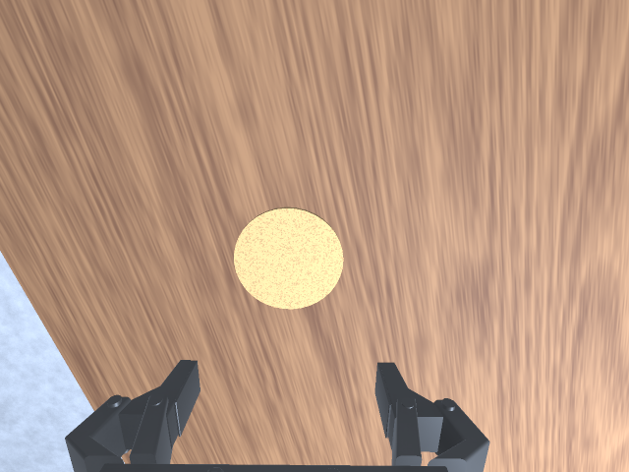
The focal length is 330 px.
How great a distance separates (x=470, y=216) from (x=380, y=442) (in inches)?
9.68

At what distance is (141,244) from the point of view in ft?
0.86

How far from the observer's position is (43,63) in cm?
22.0

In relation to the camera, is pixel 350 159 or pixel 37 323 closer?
pixel 350 159

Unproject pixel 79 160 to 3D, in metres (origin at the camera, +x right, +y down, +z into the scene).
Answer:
(-0.173, -0.055, 0.241)

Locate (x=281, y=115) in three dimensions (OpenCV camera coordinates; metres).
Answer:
(-0.023, -0.085, 0.232)

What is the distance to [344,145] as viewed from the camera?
24.0cm

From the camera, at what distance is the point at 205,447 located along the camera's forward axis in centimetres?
33.5

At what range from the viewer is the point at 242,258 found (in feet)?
0.86

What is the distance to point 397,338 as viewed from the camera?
0.968 ft

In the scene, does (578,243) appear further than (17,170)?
Yes

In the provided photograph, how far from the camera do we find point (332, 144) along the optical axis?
0.785 ft

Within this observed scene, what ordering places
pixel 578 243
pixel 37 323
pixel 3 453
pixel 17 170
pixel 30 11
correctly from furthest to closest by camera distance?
pixel 3 453 > pixel 37 323 > pixel 578 243 > pixel 17 170 > pixel 30 11

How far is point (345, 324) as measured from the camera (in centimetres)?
29.0

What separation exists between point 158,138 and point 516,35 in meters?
0.26

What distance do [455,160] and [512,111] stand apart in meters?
0.05

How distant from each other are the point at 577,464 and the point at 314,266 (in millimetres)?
365
